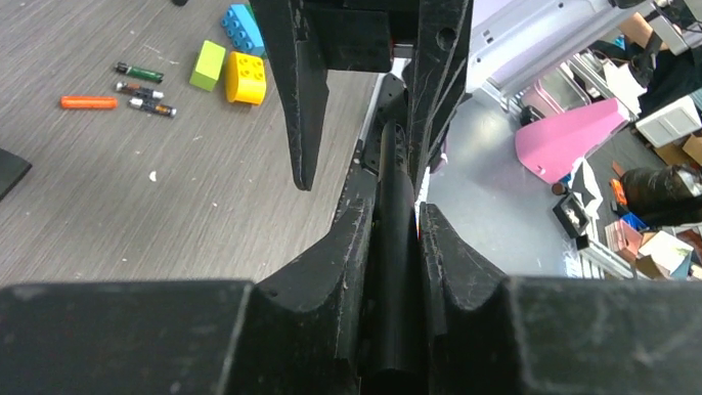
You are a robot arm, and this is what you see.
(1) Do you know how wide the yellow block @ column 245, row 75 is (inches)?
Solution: Approximately 1.7 in
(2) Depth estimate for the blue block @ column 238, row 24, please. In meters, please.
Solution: Approximately 0.541 m
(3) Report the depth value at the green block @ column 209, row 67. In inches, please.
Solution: Approximately 19.3 in
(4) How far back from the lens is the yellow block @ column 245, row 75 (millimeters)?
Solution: Approximately 494 mm
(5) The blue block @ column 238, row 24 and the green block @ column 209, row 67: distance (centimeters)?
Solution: Approximately 8.2 cm
